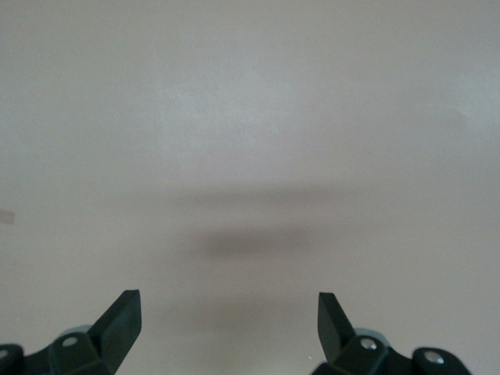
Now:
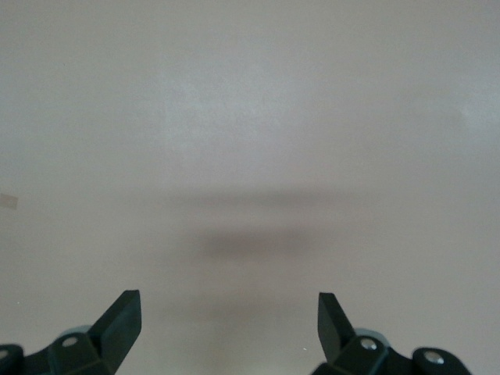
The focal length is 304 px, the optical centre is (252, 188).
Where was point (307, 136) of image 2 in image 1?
[306, 142]
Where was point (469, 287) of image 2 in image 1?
[475, 291]
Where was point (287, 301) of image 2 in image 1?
[291, 310]
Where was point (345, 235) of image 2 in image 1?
[348, 241]
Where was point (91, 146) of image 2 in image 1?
[88, 159]
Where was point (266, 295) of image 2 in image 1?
[269, 304]
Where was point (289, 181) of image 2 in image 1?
[289, 188]
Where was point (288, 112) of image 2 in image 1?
[286, 118]
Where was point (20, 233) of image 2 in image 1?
[18, 248]
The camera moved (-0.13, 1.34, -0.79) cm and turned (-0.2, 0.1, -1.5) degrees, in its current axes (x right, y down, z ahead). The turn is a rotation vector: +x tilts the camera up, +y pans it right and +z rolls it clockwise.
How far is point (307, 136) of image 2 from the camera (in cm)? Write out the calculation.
Same point in image 1: (306, 142)
Lens distortion: small
With the camera's turn undone = (306, 142) rotated by (0.2, -0.1, 1.5) degrees = (307, 142)
Disparity in y = 142 − 136 = 6 px, too small to triangulate
Depth ≈ 54.5 cm
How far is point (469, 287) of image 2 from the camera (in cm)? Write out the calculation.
Same point in image 1: (475, 291)
Lens distortion: small
With the camera's turn undone = (475, 291) rotated by (0.2, -0.1, 1.5) degrees = (471, 295)
Disparity in y = 295 − 287 = 8 px, too small to triangulate
Depth ≈ 60.3 cm
